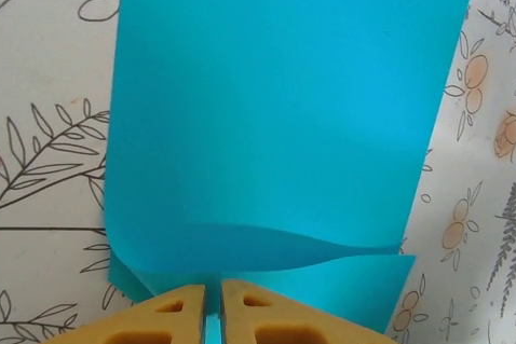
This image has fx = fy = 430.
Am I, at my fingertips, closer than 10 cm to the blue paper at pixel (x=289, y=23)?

Yes

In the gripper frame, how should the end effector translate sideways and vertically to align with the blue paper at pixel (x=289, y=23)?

1.7 cm right, then 5.5 cm up

